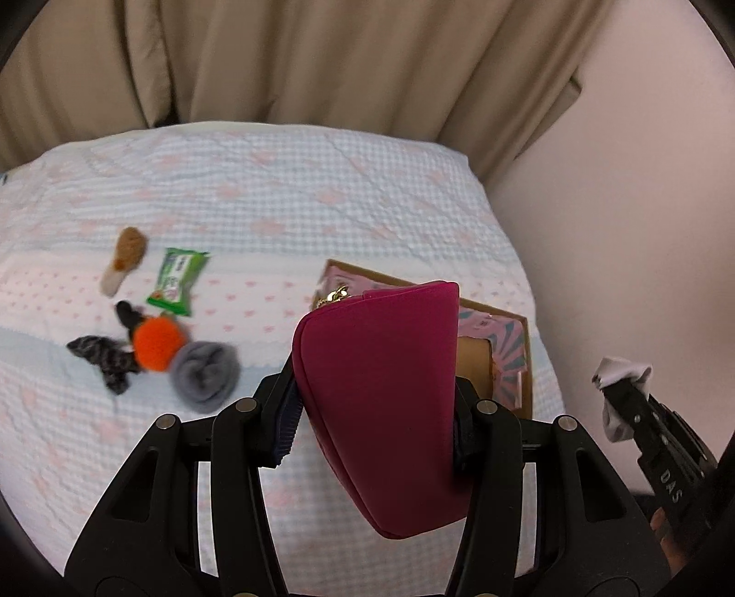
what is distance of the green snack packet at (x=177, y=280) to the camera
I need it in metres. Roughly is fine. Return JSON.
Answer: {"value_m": 0.34}
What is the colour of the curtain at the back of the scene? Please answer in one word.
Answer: Beige
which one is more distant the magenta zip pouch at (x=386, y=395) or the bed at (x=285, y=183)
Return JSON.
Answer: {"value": "bed"}
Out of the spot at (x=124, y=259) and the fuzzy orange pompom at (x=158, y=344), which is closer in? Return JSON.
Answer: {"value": "fuzzy orange pompom"}
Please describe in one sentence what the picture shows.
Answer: A black gripper holds a magenta pouch above a bed with a pale patterned cover, on which an open box and several small items, including a fluffy orange ball and a green packet, are resting.
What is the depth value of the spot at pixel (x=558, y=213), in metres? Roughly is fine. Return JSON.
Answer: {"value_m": 0.61}
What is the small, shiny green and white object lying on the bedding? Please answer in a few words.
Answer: A small plastic packet.
